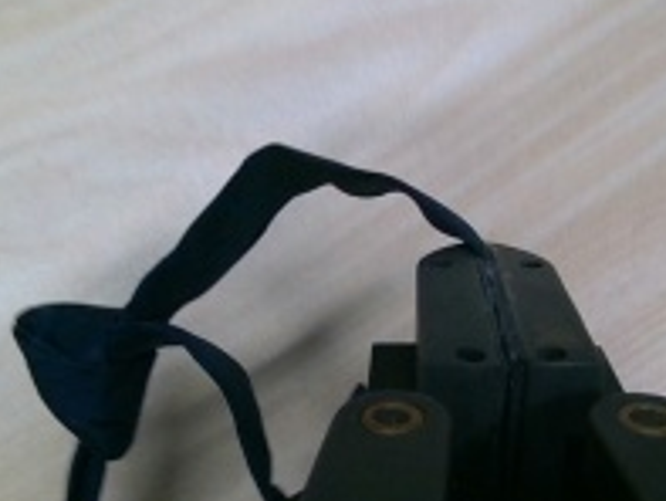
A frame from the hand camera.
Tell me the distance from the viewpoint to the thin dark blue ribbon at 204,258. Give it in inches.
Approximately 6.0in.

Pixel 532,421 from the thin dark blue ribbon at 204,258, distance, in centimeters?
I get 8.6cm.

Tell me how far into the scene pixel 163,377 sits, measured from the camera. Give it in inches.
I'd estimate 5.9in.

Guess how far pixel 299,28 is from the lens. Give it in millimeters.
I'd estimate 165mm.

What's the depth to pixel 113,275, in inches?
I'd estimate 6.2in.

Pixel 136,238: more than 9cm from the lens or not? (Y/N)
Y

